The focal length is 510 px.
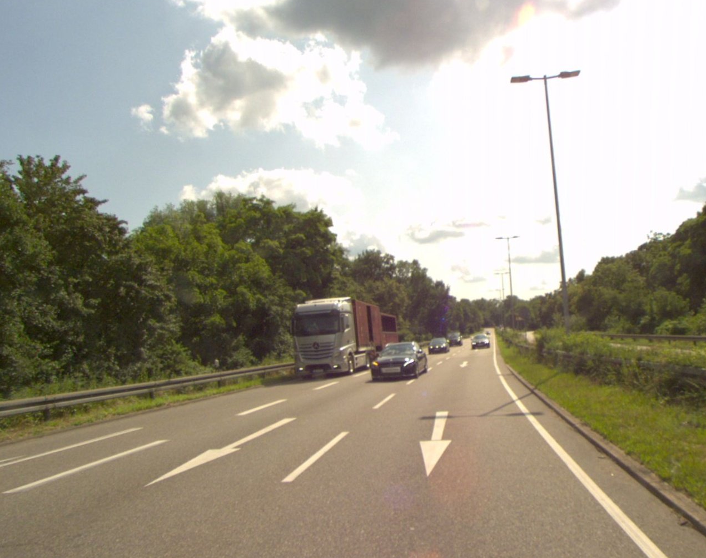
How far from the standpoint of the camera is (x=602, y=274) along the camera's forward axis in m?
75.0

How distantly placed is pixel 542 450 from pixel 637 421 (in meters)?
1.92

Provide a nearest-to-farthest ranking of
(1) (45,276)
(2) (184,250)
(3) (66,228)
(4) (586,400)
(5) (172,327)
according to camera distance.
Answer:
1. (4) (586,400)
2. (1) (45,276)
3. (3) (66,228)
4. (5) (172,327)
5. (2) (184,250)

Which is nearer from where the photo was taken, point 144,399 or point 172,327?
point 144,399

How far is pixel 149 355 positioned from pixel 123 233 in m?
4.85

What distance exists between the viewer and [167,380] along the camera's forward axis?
19.2 metres

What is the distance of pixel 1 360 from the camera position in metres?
15.4

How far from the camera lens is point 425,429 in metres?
8.80

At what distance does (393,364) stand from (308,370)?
6658 mm

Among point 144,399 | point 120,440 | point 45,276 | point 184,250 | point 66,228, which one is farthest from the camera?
point 184,250

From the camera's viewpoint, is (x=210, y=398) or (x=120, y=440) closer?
(x=120, y=440)

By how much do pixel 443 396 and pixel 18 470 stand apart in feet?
30.4

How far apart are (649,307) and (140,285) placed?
48.6m

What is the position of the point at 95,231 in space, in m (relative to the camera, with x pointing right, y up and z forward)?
(-9.06, 1.53, 20.72)

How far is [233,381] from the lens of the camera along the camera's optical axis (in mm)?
22627

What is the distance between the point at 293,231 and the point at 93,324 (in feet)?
95.0

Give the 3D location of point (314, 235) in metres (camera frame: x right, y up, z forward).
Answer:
(-2.73, 3.49, 44.95)

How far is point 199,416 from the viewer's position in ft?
45.3

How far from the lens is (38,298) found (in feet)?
62.3

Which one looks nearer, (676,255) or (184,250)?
(184,250)

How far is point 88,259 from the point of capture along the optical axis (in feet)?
70.0

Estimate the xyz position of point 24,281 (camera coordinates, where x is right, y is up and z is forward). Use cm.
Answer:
(-986, -27, 1775)

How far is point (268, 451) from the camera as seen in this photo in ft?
26.6
